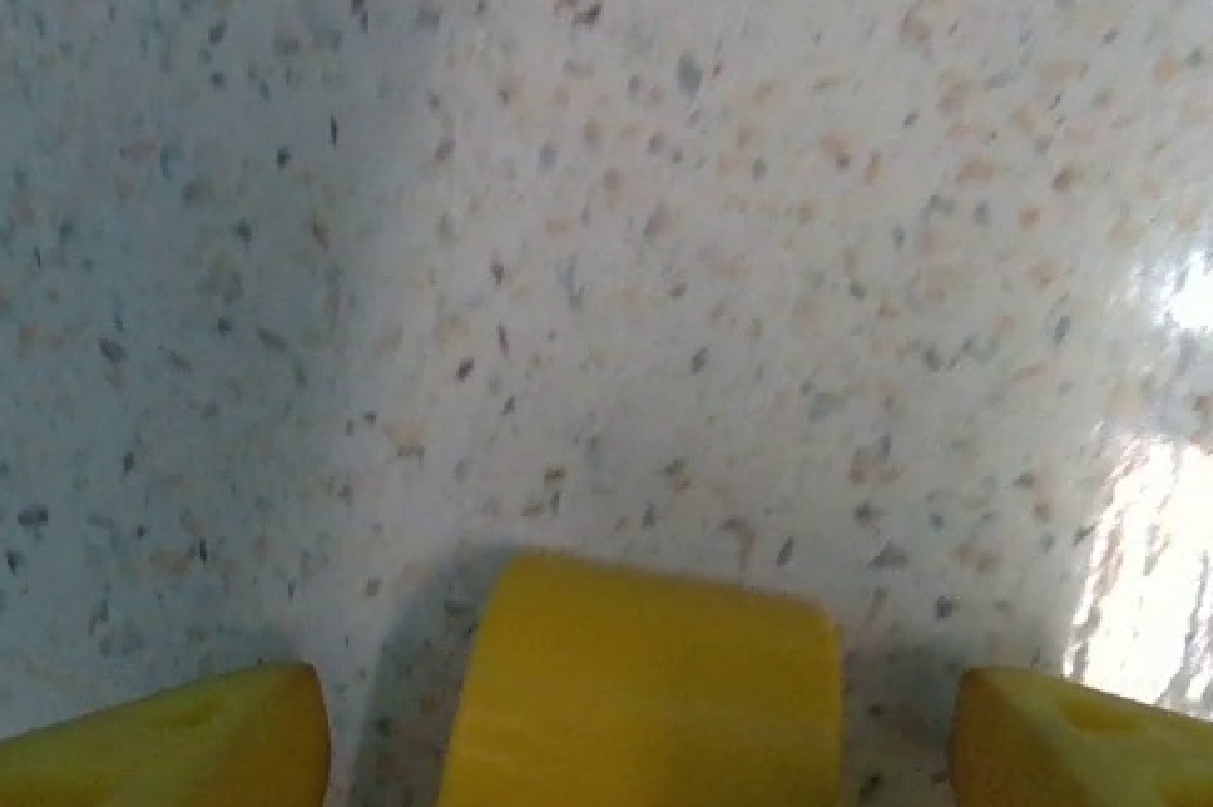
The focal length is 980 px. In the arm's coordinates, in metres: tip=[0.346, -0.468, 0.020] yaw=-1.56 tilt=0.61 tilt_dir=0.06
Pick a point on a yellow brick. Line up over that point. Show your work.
Yellow brick: at (632, 695)
Where the gripper would land: (632, 712)
Error right in the image ≈ 0.000 m
Error up in the image ≈ 0.004 m
Image right, in the arm's axes = (cos(yaw), sin(yaw)) = (cos(-1.56), sin(-1.56)) = (0.011, -1.000)
Image up, in the arm's axes = (-sin(yaw), cos(yaw)) = (1.000, 0.011)
Move = error right × image right + error up × image up = 0.000 × (0.011, -1.000) + 0.004 × (1.000, 0.011) = (0.004, 0.000) m
Goal = tip + move = (0.346, -0.468) + (0.004, 0.000) = (0.350, -0.468) m
Distance to move = √(0.004² + 0.000²) = 0.004 m
Lined up before moving (within 0.02 m)? 0.004 < 0.02, so yes
